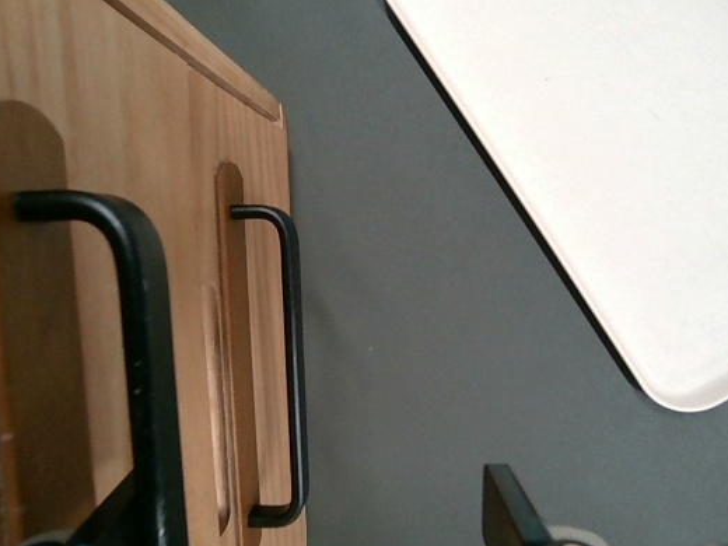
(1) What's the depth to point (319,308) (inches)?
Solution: The depth is 15.9 inches.
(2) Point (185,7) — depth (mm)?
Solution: Somewhere near 396 millimetres.
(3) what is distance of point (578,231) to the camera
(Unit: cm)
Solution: 37.5 centimetres from the camera.
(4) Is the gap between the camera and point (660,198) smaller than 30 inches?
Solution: yes
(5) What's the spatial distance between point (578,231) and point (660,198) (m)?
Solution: Approximately 0.057 metres.
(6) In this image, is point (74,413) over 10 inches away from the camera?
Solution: no
